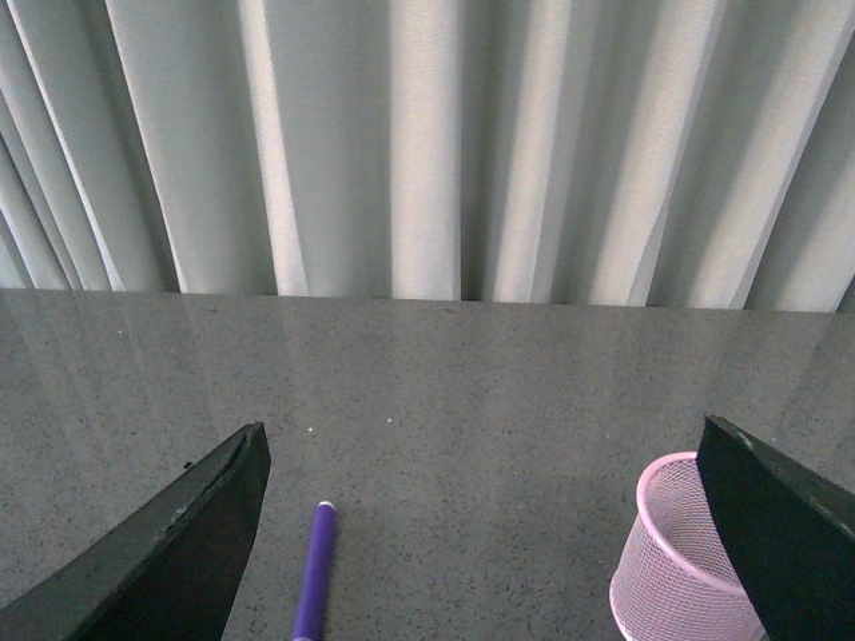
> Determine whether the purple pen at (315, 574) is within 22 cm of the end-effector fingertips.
No
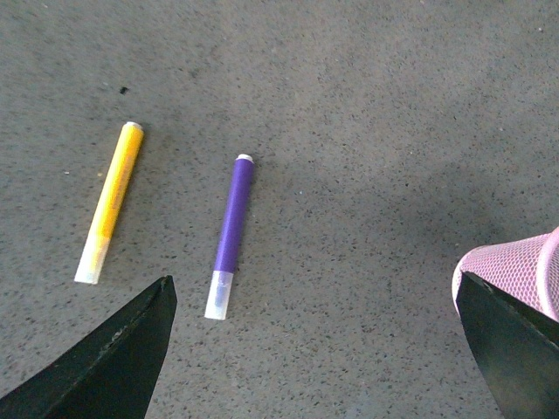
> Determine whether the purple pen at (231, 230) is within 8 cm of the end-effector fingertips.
No
